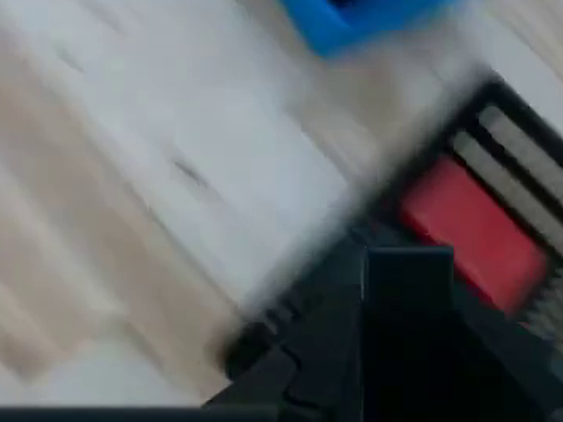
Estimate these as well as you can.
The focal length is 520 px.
Question: Report the depth value at the spot at column 354, row 205.
Answer: 242 millimetres

Question: How far do you reckon the spot at column 88, row 81 is from the spot at column 354, row 205?
Answer: 133 millimetres

Question: What's the distance from my viewpoint to the spot at column 88, row 81?
Answer: 246 millimetres

Question: Order the spot at column 224, row 45 and the spot at column 465, row 257 by distance to the camera: which is closest?
Answer: the spot at column 465, row 257

Question: Find the depth of the spot at column 100, row 34.
Answer: 252 millimetres

Question: depth from camera for the spot at column 59, row 238
Answer: 229 millimetres

Question: Checking: how far is the spot at column 45, row 156 from my camera right now?
Answer: 237 millimetres

